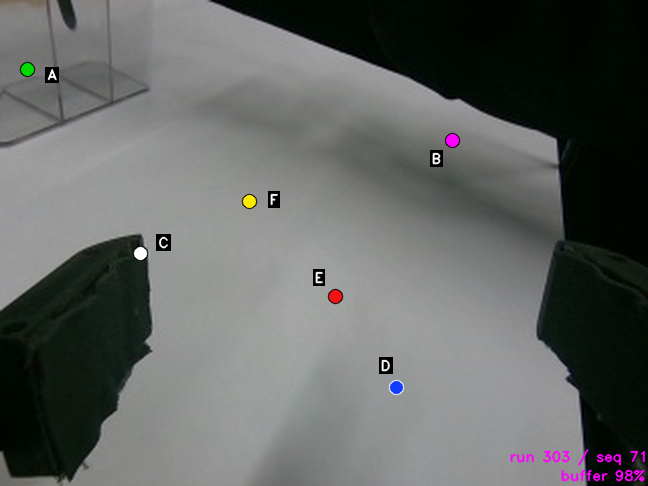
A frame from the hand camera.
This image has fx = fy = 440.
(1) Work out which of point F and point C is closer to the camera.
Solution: Point C.
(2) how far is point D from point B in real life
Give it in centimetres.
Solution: 27.4 cm.
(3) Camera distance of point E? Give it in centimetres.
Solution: 22.4 cm.
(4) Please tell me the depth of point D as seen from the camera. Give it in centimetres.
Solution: 19.3 cm.
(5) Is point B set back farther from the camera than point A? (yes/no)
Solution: Yes.
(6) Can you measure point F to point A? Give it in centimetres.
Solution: 14.2 cm.
